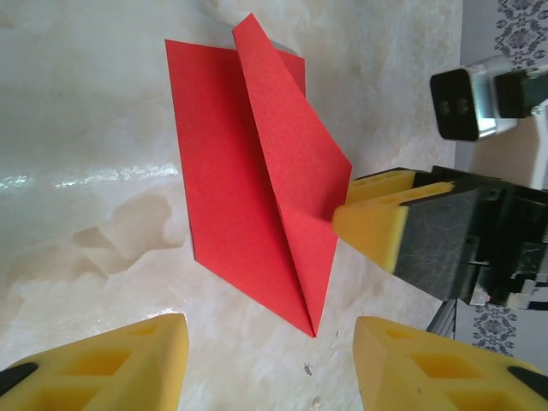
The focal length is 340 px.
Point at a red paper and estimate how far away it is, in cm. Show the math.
Position in the image: (276, 231)
Edge pixels: (245, 19), (287, 321)
Span in the image = sqrt((287 - 245)^2 + (321 - 19)^2) = 305 px
Physical span ≈ 17.3 cm
Depth = focal length * physical span / span in the image = 340 * 17.3 / 305 = 19.3 cm
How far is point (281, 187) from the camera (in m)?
0.172
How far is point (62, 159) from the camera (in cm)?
11.1
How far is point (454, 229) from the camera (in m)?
0.151
